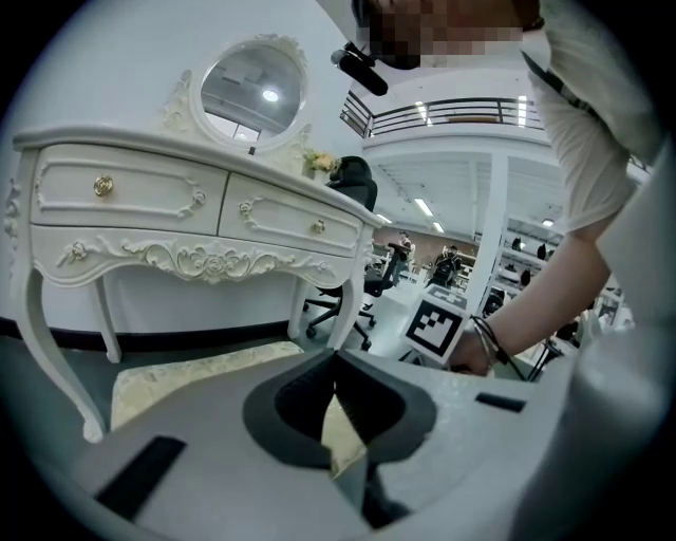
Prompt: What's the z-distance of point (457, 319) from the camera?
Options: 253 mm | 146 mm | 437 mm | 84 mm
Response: 146 mm

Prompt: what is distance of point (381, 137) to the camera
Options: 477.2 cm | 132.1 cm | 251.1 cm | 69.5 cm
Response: 251.1 cm

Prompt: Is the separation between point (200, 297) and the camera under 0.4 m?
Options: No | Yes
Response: No

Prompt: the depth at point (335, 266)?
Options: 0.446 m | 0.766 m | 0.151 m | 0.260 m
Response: 0.446 m

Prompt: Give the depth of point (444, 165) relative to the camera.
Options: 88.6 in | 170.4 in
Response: 88.6 in

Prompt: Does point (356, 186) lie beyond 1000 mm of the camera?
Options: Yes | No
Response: No

